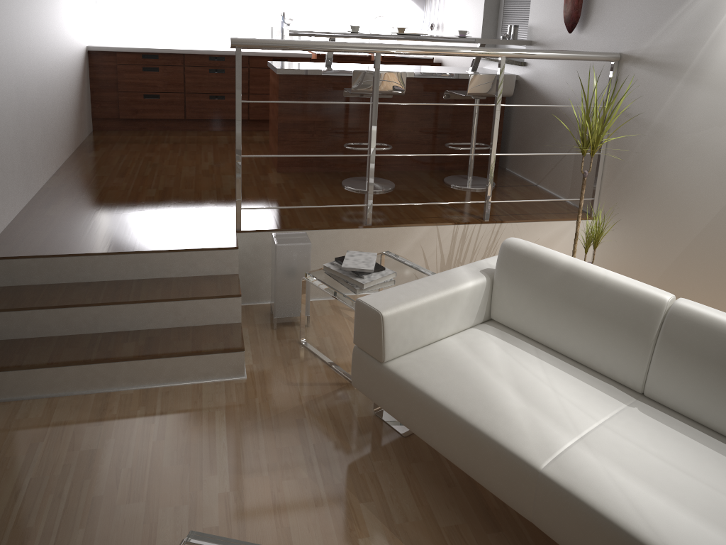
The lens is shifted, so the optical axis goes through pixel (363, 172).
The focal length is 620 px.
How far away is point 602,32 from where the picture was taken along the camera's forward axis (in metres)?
3.95

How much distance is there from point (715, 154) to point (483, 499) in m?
2.03

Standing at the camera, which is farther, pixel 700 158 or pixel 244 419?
pixel 700 158

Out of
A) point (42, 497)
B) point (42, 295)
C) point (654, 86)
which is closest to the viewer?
point (42, 497)

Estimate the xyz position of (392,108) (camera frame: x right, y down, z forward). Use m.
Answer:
(0.23, -0.51, 4.84)

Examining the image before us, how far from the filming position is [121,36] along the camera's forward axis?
638cm

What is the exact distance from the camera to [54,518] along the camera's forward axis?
6.67 ft

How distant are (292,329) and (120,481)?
4.08 feet

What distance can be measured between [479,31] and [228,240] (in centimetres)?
342

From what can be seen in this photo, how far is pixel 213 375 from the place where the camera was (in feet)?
9.25

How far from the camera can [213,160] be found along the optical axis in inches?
198

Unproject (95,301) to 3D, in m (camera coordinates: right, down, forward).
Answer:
(-1.24, 0.60, 2.87)

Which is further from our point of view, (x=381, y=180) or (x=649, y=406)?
(x=381, y=180)

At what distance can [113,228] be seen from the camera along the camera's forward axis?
3400mm

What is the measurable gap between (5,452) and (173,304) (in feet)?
2.87

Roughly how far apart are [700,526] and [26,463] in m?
2.21

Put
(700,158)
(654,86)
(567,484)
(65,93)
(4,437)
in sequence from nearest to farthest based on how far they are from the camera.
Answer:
(567,484) < (4,437) < (700,158) < (654,86) < (65,93)

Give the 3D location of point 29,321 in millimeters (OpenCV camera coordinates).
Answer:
(-1507, 668, 2805)

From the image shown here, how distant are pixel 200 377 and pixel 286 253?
735 mm

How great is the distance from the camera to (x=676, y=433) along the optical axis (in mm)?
1981

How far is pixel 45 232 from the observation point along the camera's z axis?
3286 millimetres

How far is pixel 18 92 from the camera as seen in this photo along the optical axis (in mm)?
3602

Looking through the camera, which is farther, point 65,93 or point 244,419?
point 65,93
